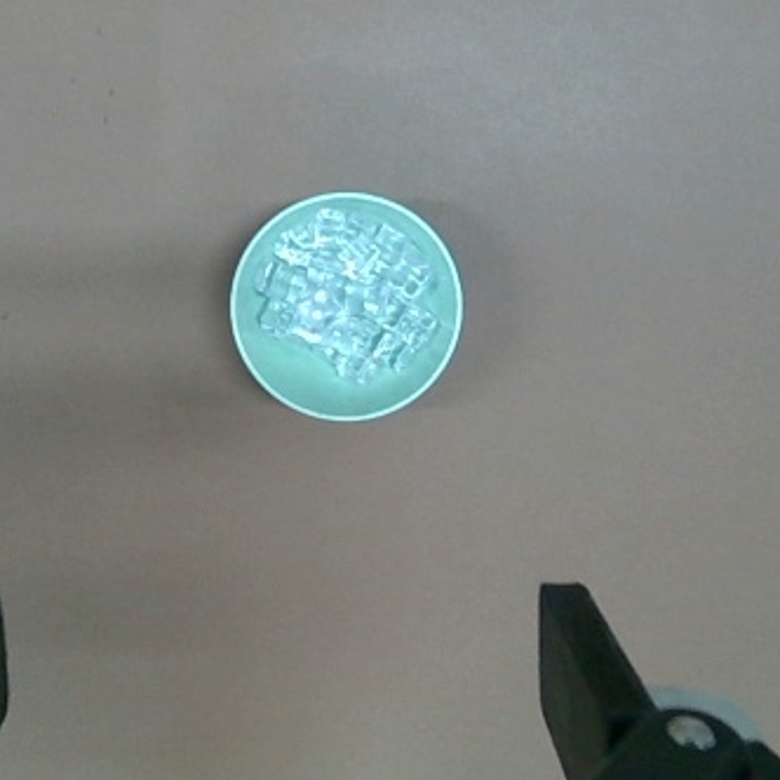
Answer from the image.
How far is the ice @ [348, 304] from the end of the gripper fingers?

approximately 39.6 centimetres

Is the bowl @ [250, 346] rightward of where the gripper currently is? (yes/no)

no

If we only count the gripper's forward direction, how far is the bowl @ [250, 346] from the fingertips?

approximately 38.0 centimetres

